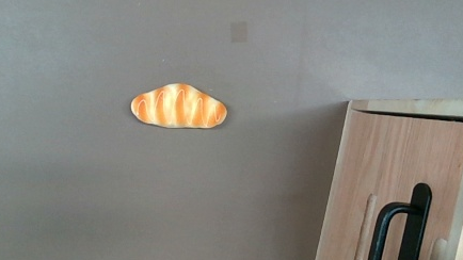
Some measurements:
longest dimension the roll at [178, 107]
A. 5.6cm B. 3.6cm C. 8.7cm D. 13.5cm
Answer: D
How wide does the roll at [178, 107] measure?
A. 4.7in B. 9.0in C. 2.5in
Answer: C
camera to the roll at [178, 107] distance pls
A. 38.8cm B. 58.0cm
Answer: B
